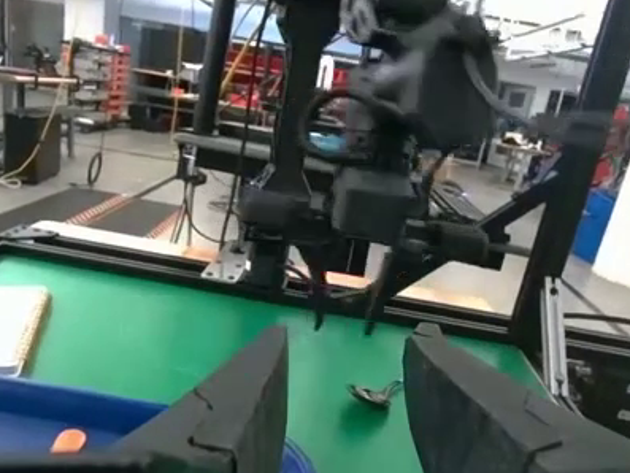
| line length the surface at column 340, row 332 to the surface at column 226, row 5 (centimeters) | 80.2 |
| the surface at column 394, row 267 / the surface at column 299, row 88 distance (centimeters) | 30.4 |
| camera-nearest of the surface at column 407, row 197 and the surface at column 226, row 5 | surface at column 407, row 197 |
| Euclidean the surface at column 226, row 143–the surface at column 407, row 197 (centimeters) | 91.3 |
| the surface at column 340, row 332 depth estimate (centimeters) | 68.1 |
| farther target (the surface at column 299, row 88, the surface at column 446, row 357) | surface at column 299, row 88 |
